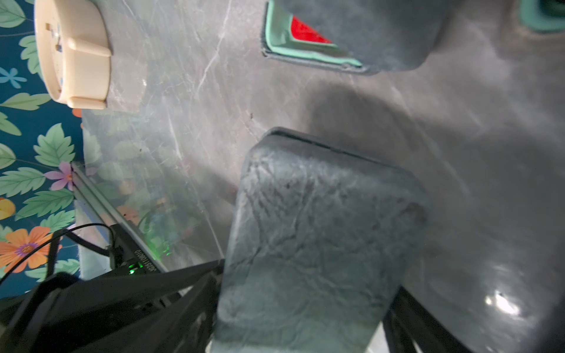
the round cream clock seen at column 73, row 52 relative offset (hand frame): Left by 0.235 metres, up by 0.102 metres, forward by 0.181 metres.
